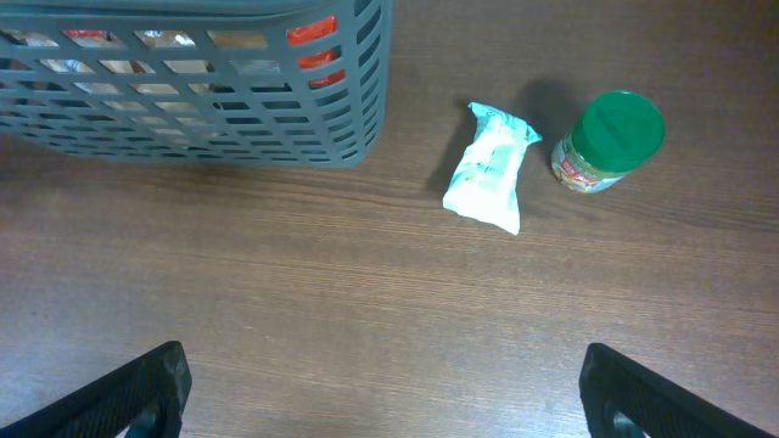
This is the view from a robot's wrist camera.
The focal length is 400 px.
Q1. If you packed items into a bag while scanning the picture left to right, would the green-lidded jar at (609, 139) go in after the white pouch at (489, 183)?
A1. yes

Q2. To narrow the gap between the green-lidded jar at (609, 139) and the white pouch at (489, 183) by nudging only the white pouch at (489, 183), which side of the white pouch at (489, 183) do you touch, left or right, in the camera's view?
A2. left

